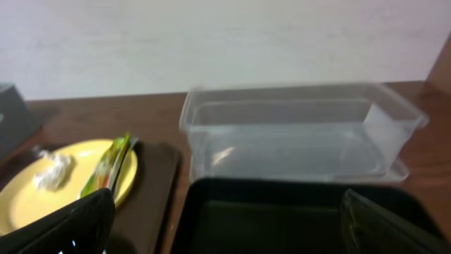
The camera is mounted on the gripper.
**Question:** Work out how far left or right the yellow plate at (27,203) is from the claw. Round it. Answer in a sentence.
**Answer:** The off-center distance of the yellow plate at (27,203) from the gripper centerline is 28 cm left.

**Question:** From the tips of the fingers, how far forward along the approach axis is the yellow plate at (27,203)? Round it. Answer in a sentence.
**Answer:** Along the tool axis, the yellow plate at (27,203) sits beyond the tool tip by 17 cm.

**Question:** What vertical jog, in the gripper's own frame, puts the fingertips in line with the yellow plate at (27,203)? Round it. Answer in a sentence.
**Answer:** For the arm to point straight at the yellow plate at (27,203), its up/down shift in the gripper frame is 16 cm down.

